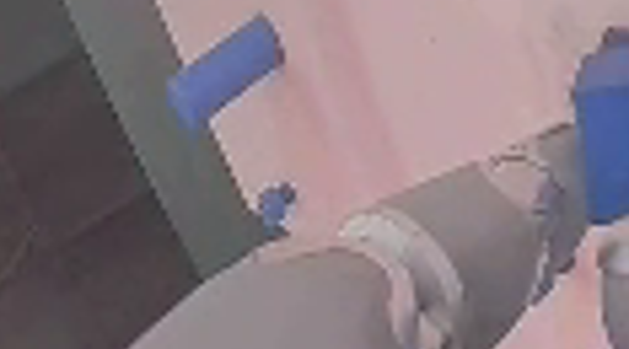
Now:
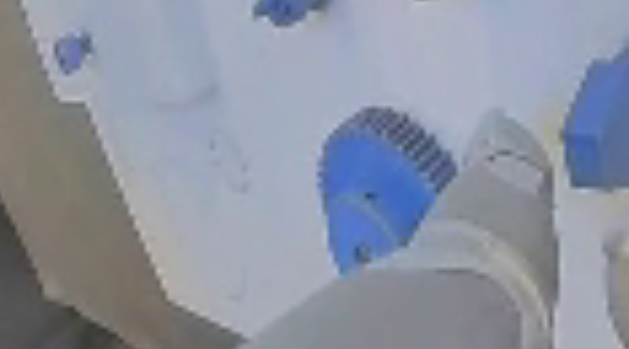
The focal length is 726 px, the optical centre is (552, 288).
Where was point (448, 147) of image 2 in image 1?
out of view
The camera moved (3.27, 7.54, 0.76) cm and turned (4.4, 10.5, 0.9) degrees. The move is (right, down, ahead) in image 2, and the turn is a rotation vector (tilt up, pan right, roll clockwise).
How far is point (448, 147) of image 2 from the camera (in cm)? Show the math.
In image 1: out of view, so can't triangulate
Depth by eye ≈ 19.5 cm
